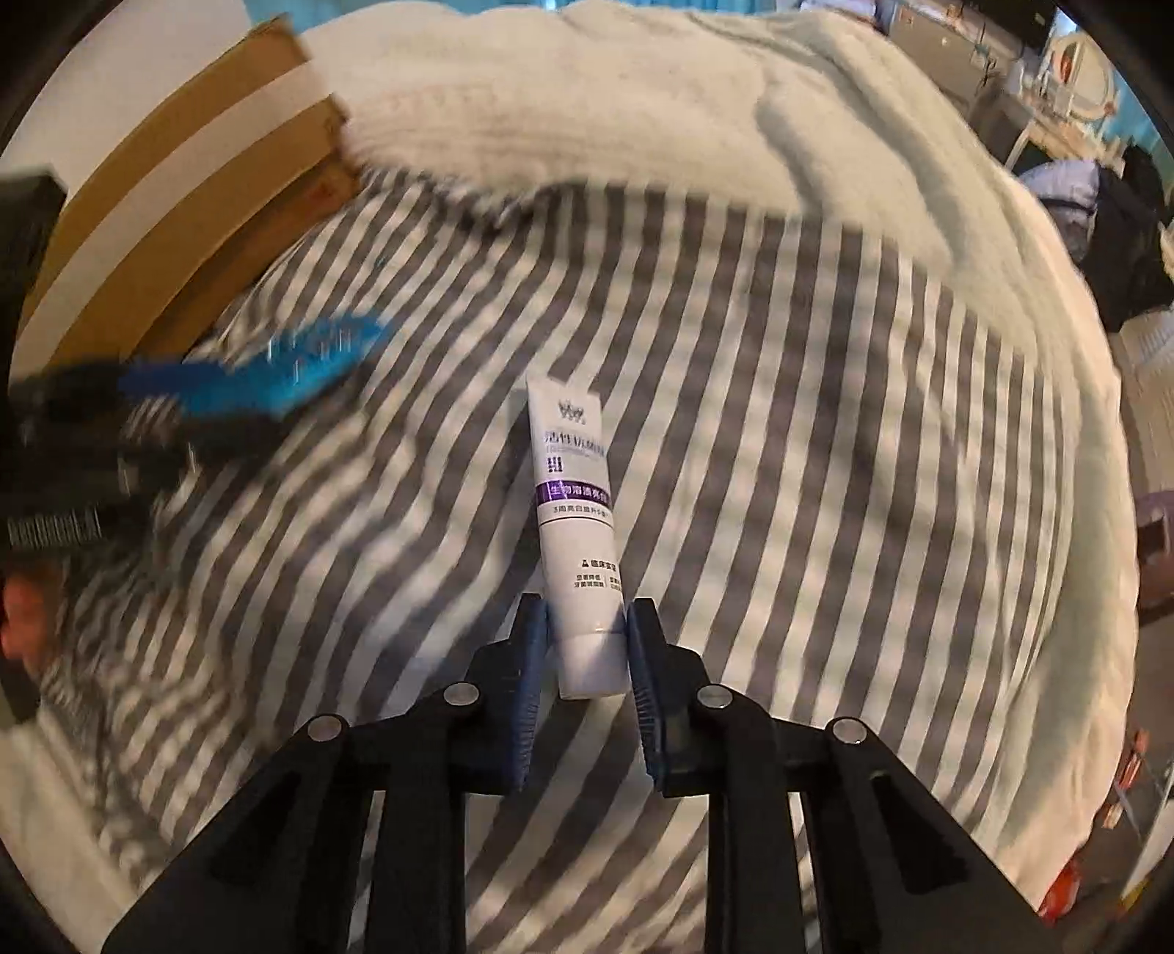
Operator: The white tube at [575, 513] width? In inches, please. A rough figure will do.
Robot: 1
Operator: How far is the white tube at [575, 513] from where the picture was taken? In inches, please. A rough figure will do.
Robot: 5
